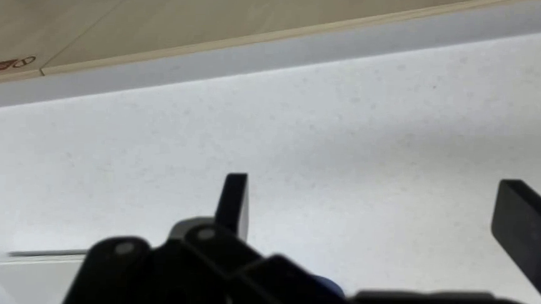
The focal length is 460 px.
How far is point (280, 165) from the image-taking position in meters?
0.330

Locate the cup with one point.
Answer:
(330, 285)

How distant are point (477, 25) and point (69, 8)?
518 millimetres

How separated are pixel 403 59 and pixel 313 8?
146 millimetres

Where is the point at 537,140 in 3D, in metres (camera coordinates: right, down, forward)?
(0.167, -0.007, 0.281)

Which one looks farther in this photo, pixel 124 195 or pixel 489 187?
pixel 124 195

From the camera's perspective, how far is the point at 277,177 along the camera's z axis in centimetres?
33.7

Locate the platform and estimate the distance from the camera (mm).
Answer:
(39,280), 441 mm

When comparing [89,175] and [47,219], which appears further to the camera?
[47,219]

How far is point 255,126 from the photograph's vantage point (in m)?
0.313

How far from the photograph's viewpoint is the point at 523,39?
0.817 ft

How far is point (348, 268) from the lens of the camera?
15.11 inches

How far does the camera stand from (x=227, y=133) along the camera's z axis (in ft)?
1.052

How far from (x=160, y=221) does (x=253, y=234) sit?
8.0cm

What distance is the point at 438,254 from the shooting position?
35.5 centimetres

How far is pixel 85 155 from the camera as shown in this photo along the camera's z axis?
1.180ft

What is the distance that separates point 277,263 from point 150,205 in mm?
302

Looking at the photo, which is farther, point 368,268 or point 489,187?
point 368,268

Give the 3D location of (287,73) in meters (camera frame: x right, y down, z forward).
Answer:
(0.010, -0.049, 0.286)
